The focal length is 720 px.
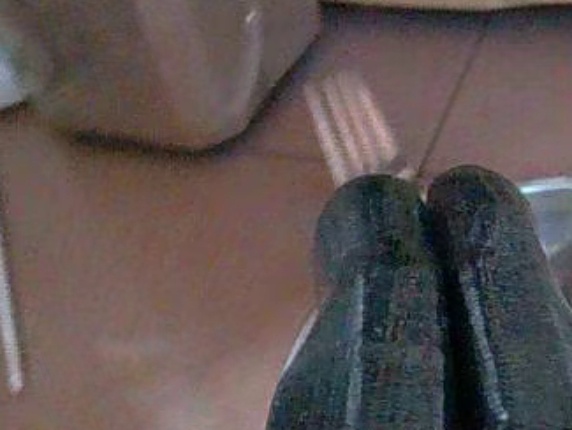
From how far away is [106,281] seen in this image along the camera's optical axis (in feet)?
0.92

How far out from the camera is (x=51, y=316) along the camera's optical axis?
274mm

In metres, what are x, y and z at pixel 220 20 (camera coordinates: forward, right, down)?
(0.267, -0.024, -0.073)

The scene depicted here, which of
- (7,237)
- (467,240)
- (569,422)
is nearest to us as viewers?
(569,422)

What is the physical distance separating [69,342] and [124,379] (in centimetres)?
2.9

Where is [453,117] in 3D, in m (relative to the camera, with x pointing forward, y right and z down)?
(0.299, 0.072, -0.042)

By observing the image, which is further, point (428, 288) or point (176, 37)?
point (176, 37)

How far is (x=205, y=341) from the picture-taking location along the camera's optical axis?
24.9 centimetres

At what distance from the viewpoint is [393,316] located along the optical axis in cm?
6.6

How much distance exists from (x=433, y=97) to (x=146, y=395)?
17.1cm

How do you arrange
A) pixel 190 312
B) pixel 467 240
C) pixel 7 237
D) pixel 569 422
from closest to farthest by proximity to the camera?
pixel 569 422 → pixel 467 240 → pixel 190 312 → pixel 7 237

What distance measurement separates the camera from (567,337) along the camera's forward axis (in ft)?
0.21

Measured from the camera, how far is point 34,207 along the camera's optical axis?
319 mm

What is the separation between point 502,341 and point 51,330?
23.2 centimetres

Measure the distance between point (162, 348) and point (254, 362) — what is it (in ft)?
0.11

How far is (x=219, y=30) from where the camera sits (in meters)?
0.27

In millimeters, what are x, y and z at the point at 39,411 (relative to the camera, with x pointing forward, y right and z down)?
(245, -79, 64)

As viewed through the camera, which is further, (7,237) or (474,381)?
(7,237)

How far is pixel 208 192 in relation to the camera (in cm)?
30.2

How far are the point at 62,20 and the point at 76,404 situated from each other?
0.14 meters

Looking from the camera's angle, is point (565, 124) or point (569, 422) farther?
point (565, 124)

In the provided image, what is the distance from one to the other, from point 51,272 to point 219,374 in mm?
91

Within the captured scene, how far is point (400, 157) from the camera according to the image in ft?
0.94
